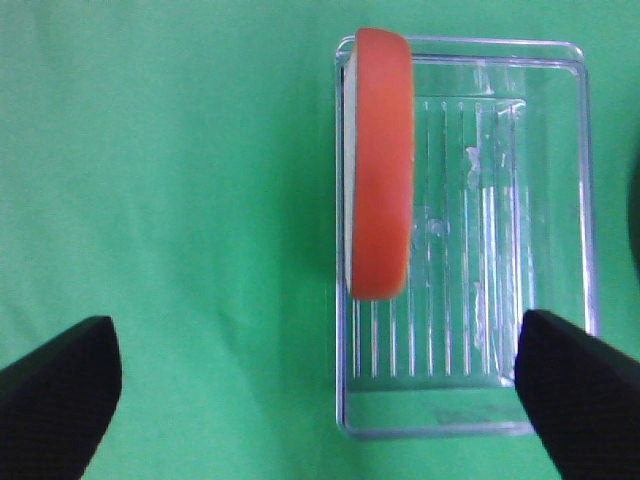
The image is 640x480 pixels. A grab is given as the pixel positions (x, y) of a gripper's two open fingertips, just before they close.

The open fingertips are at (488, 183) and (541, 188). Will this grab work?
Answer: No

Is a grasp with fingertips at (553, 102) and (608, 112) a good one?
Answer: No

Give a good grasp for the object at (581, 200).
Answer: [[561, 158], [605, 167]]

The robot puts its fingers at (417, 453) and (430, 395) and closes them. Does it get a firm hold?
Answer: Yes

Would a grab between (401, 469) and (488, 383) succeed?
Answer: Yes

